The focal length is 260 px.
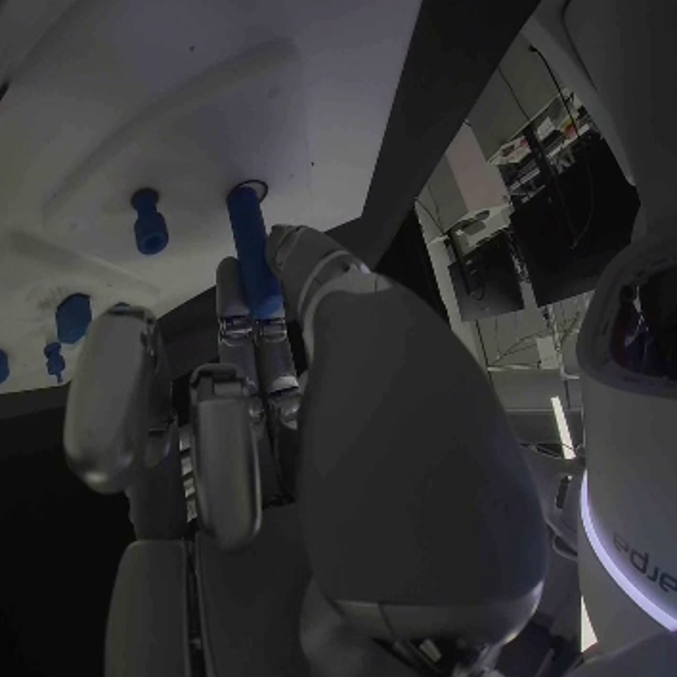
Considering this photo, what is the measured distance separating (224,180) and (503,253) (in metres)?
1.535

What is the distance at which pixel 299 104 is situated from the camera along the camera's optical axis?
8.9cm

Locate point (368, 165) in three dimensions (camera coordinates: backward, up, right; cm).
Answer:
(-16.1, 9.4, 2.1)

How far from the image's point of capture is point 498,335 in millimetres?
3046

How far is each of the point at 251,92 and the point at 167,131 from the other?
0.031 meters

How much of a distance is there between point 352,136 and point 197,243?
0.340 feet

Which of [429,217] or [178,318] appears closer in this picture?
[178,318]

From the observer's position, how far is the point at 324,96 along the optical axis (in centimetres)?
9.3

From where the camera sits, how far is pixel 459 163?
1184 millimetres

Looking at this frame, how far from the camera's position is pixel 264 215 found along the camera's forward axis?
0.492 ft

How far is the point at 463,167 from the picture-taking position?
1.194 metres

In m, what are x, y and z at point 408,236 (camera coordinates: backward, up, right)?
(-1.274, 0.423, 0.362)

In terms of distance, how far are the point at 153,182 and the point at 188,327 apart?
246 millimetres

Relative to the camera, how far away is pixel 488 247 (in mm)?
1319

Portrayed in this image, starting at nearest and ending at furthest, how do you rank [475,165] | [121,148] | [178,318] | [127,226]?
[121,148] < [127,226] < [178,318] < [475,165]

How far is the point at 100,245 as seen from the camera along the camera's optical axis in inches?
3.44

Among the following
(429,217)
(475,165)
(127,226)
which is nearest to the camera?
(127,226)

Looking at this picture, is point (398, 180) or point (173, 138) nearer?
point (173, 138)

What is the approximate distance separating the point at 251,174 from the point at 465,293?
1687mm

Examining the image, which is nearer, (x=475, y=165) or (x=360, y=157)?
(x=360, y=157)

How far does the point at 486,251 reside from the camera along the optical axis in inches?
53.41

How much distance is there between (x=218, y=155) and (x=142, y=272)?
0.288 feet

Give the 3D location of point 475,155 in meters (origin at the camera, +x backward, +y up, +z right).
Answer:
(-1.211, 0.823, 0.773)
